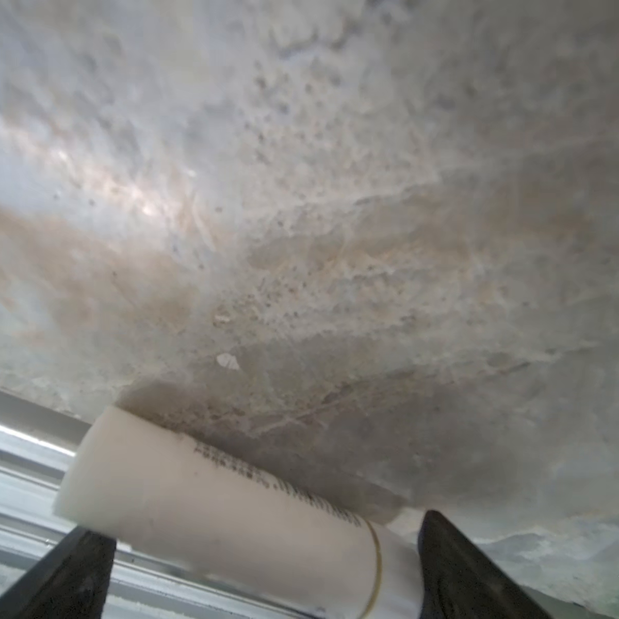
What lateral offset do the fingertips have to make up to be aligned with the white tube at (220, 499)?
0.7 cm to the left

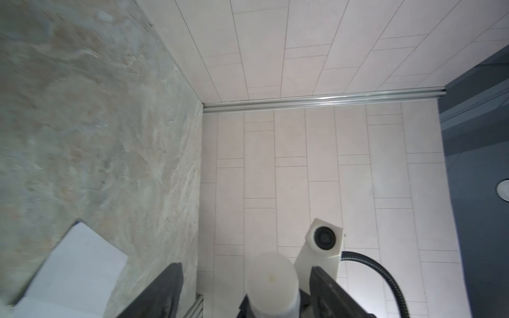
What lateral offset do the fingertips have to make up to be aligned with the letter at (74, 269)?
23.3 cm to the left

